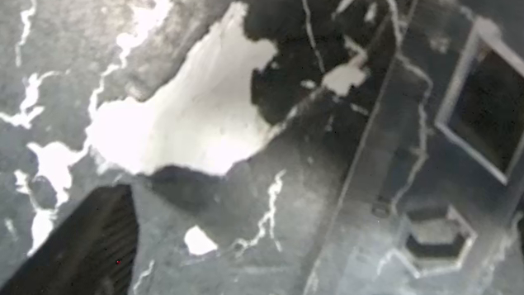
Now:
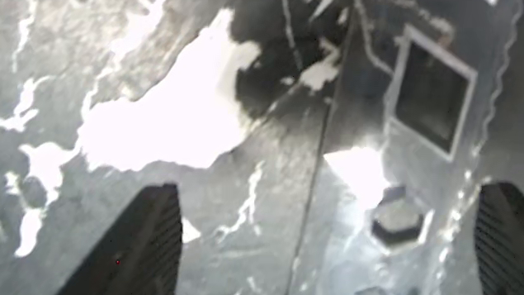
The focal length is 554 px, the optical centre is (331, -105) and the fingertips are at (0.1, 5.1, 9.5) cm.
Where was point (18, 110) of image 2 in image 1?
[24, 106]
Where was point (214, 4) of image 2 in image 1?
out of view
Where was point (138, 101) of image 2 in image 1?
[146, 101]
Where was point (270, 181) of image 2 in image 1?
[292, 193]
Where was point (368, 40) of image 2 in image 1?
[400, 40]
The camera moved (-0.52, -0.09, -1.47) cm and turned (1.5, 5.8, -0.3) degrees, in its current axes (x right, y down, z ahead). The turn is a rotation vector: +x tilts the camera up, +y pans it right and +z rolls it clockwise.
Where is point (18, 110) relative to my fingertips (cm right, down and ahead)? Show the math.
Same point in image 1: (24, 106)
Lens distortion: small
With the camera's turn undone = (24, 106) rotated by (-1.5, -5.8, 0.3) degrees = (-59, 135)
Disparity in x = -59 - 18 = -77 px
Pixels from centre = -59 - 331 = -390 px
Depth = (focal length · move right - pixels from centre · move ahead) / disparity = (554 · (-0.52) - (-390) · (-1.47)) / (-77) = (-288.08 - 573.3) / (-77) = -861.38 / (-77) = 11.2 cm
Right of the camera ≈ -6.3 cm
Down from the camera ≈ 4.0 cm
From the fingertips = (right, down, depth) - fingertips = (-6.3, 4.0, 11.2) - (0.1, 5.1, 9.5) = (-6.4, -1.1, 1.7) cm
If I closed now, would that point be between the fingertips? no
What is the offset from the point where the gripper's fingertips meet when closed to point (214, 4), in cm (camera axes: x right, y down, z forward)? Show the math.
Same point in image 1: out of view, so can't triangulate
Depth ≈ 10.8 cm
Right of the camera = (x - centre x) · depth / focal length = (214 - 331) · 10.8 / 554 = -2.3 cm
Down from the camera = (y - centre y) · depth / focal length = (4 - (-105)) · 10.8 / 554 = 2.1 cm
From the fingertips = (right, down, depth) - fingertips = (-2.3, 2.1, 10.8) - (0.1, 5.1, 9.5) = (-2.4, -3.0, 1.3) cm
If I closed now, would that point be between the fingertips? no
